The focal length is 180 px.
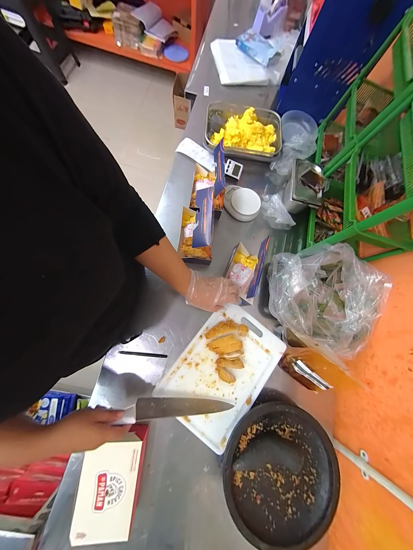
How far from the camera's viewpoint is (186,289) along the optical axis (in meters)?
0.435

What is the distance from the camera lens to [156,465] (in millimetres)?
449

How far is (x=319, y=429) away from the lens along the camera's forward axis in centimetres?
46.3

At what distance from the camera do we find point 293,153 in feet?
2.358

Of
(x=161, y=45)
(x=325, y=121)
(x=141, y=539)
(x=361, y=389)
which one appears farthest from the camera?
(x=161, y=45)

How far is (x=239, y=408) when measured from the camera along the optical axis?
493mm

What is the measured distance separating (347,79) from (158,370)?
3.817ft

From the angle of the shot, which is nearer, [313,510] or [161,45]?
[313,510]

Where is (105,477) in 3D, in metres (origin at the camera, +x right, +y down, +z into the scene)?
(-0.215, 0.432, 0.376)

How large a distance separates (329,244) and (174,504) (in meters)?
0.789

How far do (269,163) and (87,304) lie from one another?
0.782 m

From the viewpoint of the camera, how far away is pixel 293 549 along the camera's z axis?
0.401 meters

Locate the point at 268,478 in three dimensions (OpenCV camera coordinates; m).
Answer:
(0.159, 0.523, 0.452)

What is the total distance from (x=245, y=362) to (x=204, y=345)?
0.131m

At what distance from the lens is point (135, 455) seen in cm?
39.9

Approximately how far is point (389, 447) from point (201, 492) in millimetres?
480

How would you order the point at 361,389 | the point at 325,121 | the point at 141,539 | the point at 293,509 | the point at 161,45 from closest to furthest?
the point at 141,539 < the point at 293,509 < the point at 361,389 < the point at 325,121 < the point at 161,45

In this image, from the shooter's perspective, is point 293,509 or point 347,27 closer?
point 293,509

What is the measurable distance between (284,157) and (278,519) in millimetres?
1088

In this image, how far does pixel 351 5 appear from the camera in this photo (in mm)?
507

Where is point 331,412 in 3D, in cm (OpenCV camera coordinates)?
(50.4, 55.5, 71.3)

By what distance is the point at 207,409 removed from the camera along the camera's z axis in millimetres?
445
